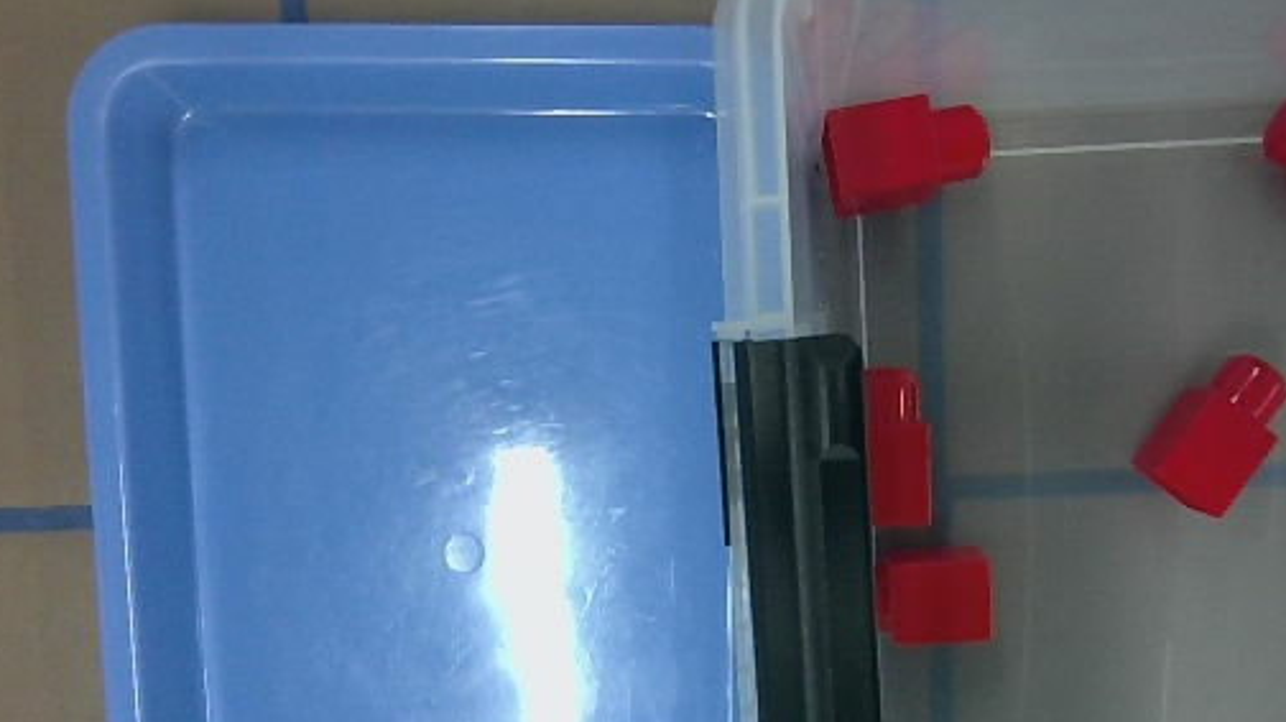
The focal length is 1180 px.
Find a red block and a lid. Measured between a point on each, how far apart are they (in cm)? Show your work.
Red block: pixel (1208, 447), depth ≈ 42.9 cm
Lid: pixel (396, 269), depth ≈ 45.1 cm
Offset in the image plane ≈ 30.9 cm
Depth offset = 45.1 - 42.9 = 2.2 cm
Straight-line distance = sqrt(offset in the image plane^2 + depth offset^2) = sqrt(30.9^2 + 2.2^2) = 31.0 cm
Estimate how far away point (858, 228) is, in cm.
44.5
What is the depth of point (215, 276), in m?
0.45
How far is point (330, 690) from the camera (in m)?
0.47
